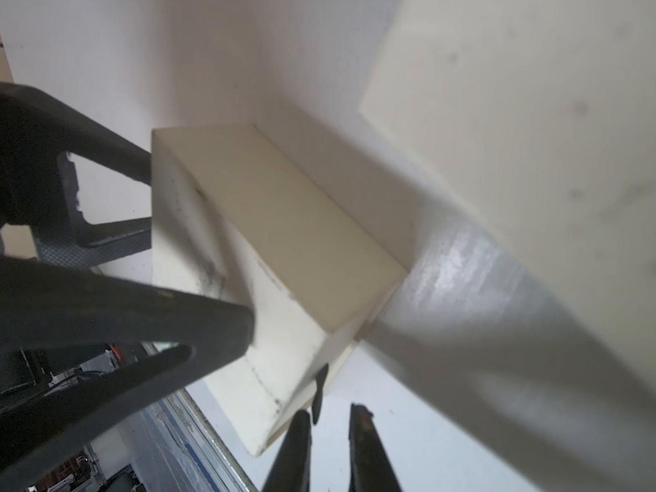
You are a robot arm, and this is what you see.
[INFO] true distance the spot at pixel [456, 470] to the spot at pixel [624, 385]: 5.2 centimetres
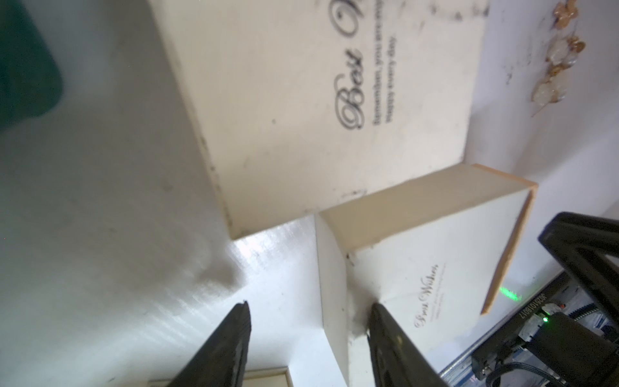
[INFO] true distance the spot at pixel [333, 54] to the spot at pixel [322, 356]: 17.1 centimetres
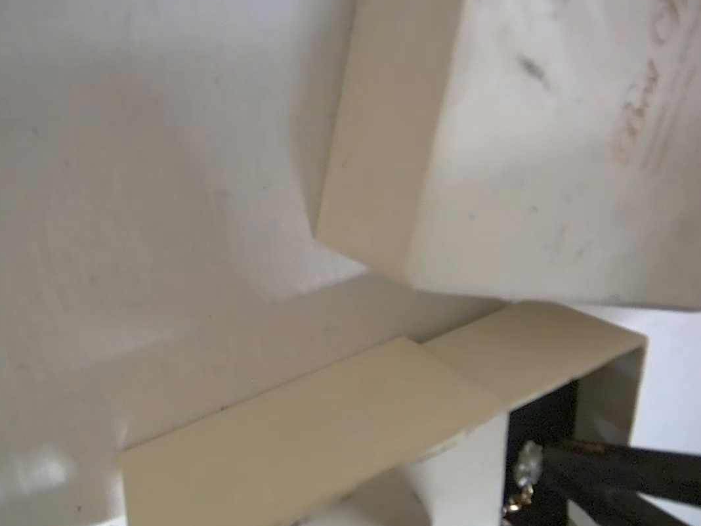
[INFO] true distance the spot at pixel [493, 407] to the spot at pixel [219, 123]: 7.8 centimetres
